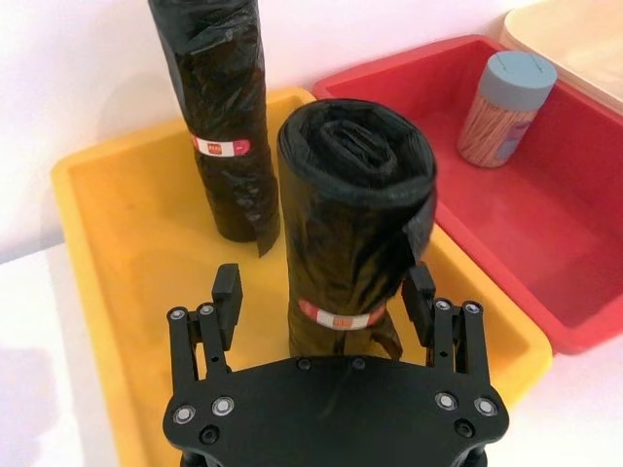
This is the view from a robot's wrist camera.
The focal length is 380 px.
How far off is the spot at pixel (370, 230) from whoever took this picture? No need to be exact. Write numbers in words.
Four inches.

please estimate depth for the spot at pixel (22, 192)
No need to be exact. Write numbers in words.
Ten inches.

What depth does the camera see the spot at pixel (568, 295) at? No need to be exact. Write numbers in words.
Ten inches.

quick check: the spot at pixel (398, 148) or the spot at pixel (91, 253) closer to cam?
The spot at pixel (398, 148).

Guess how far the spot at pixel (539, 289) is from the lens. No need to be exact. Write numbers in words.
Eleven inches.

The spot at pixel (398, 148) to the spot at pixel (370, 230), how far? No need to be exact. Write numbers in words.
One inch.

